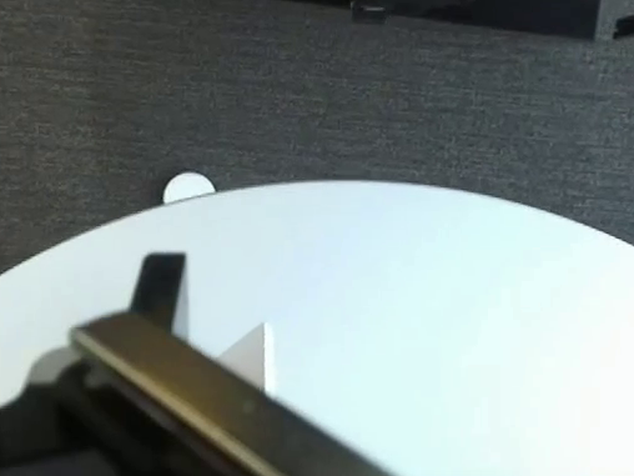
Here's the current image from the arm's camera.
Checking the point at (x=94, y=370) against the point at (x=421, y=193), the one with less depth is the point at (x=94, y=370).
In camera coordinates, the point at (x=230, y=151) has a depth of 1.400 m.
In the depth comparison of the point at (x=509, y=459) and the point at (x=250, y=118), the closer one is the point at (x=509, y=459).
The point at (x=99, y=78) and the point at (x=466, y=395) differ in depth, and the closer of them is the point at (x=466, y=395).
